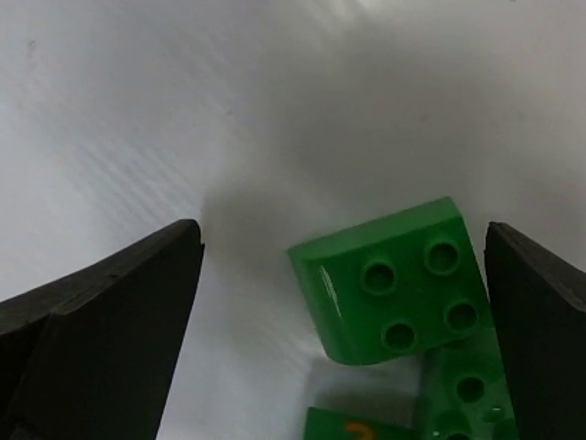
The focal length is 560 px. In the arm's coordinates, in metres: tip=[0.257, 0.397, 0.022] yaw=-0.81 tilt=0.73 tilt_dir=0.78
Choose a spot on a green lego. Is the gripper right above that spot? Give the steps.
Green lego: pixel (393, 285)
Spot straight below the gripper: (340, 235)
Offset right in the image ≈ 0.014 m
Offset up in the image ≈ -0.007 m
Image right, in the arm's axes = (cos(yaw), sin(yaw)) = (cos(-0.81), sin(-0.81)) = (0.689, -0.724)
Image up, in the arm's axes = (-sin(yaw), cos(yaw)) = (0.724, 0.689)
Move = offset right · image right + offset up · image up = 0.014 · (0.689, -0.724) + (-0.007) · (0.724, 0.689) = (0.005, -0.015) m
Goal = tip + move = (0.257, 0.397) + (0.005, -0.015) = (0.262, 0.382) m
Length of the move = √(0.005² + (-0.015)²) = 0.016 m
Lined up (within 0.02 m)? 0.016 < 0.02, so yes
